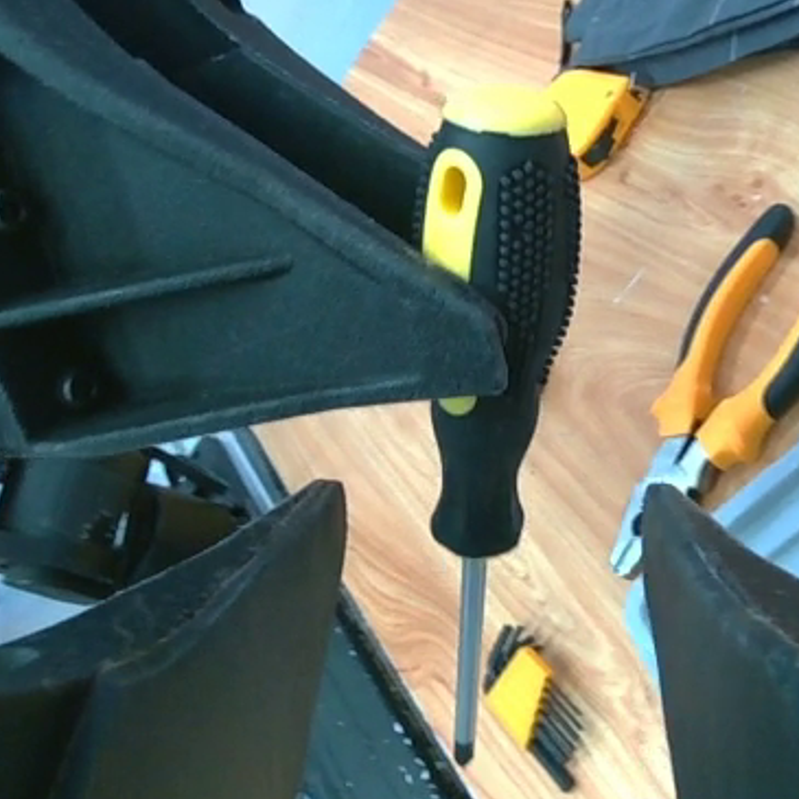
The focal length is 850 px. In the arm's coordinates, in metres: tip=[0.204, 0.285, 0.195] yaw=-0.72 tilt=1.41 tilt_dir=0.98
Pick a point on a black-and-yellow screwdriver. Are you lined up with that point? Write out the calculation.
Black-and-yellow screwdriver: at (498, 206)
Where the gripper would land, going straight down: (491, 504)
Error right in the picture ≈ 0.031 m
Error up in the picture ≈ 0.025 m
Picture right, in the arm's axes = (cos(yaw), sin(yaw)) = (cos(-0.72), sin(-0.72)) = (0.752, -0.659)
Picture up, in the arm's axes = (-sin(yaw), cos(yaw)) = (0.659, 0.752)
Move = error right × picture right + error up × picture up = 0.031 × (0.752, -0.659) + 0.025 × (0.659, 0.752) = (0.040, -0.002) m
Target = tip + move = (0.204, 0.285) + (0.040, -0.002) = (0.244, 0.283) m
Distance to move = √(0.040² + (-0.002)²) = 0.040 m
Lined up (within 0.02 m)? 0.040 ≥ 0.02, so no
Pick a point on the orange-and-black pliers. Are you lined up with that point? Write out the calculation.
Orange-and-black pliers: at (712, 436)
Where the gripper would land, going straight down: (491, 504)
Error right in the picture ≈ -0.028 m (measured parallel to the ground, though from here the point appears right of the landing spot)
Error up in the picture ≈ 0.085 m
Picture right, in the arm's axes = (cos(yaw), sin(yaw)) = (cos(-0.72), sin(-0.72)) = (0.752, -0.659)
Picture up, in the arm's axes = (-sin(yaw), cos(yaw)) = (0.659, 0.752)
Move = error right × picture right + error up × picture up = -0.028 × (0.752, -0.659) + 0.085 × (0.659, 0.752) = (0.035, 0.082) m
Target = tip + move = (0.204, 0.285) + (0.035, 0.082) = (0.239, 0.367) m
Distance to move = √(0.035² + 0.082²) = 0.089 m
Lined up (within 0.02 m)? 0.089 ≥ 0.02, so no
